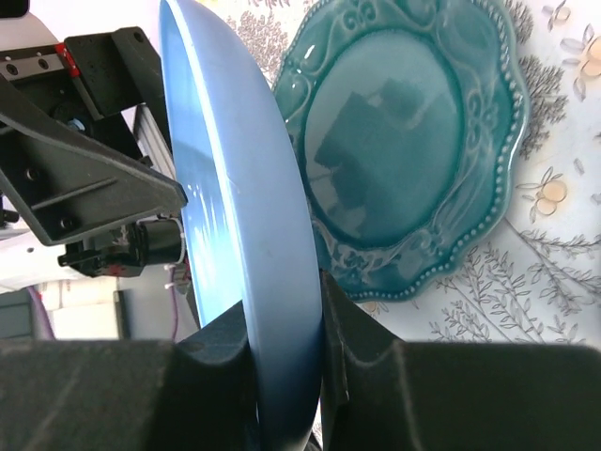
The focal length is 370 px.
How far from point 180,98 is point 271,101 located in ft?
0.42

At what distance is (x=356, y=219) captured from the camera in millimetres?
255

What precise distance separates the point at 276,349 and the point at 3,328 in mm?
2348

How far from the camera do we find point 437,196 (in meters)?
0.20

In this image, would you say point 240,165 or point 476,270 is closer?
point 240,165

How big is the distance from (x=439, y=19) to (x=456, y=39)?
17 mm

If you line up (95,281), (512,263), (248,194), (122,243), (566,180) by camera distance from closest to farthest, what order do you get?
(248,194) → (566,180) → (512,263) → (122,243) → (95,281)

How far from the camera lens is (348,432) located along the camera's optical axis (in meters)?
0.06

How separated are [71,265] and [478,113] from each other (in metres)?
0.43

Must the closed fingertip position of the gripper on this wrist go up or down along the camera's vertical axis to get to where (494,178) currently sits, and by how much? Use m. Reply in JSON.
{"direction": "up", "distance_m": 0.042}

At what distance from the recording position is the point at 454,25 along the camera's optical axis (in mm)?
179

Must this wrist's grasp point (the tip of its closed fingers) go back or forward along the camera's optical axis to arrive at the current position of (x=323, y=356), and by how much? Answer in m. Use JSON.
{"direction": "back", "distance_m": 0.070}

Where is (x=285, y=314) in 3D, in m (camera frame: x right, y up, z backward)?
(-0.004, -0.019, -0.082)

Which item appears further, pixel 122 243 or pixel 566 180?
pixel 122 243

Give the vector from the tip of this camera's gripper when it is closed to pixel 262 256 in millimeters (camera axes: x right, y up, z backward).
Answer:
(-7, 13, 69)

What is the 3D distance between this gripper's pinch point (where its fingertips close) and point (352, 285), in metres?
0.10

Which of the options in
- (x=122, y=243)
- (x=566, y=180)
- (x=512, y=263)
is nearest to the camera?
(x=566, y=180)

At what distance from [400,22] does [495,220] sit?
12.8cm

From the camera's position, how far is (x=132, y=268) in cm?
45.3

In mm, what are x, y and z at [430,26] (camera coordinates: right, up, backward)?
(69, 108, -194)

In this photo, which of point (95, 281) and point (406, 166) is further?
point (95, 281)

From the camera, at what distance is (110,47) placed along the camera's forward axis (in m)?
0.25

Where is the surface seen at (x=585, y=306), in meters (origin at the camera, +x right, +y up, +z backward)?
(0.125, -0.034, -0.160)

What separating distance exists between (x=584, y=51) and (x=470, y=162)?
0.06 meters

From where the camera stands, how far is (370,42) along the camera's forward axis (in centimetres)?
23.4

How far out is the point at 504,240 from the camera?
7.29 inches

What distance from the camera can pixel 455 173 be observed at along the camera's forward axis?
7.56 inches
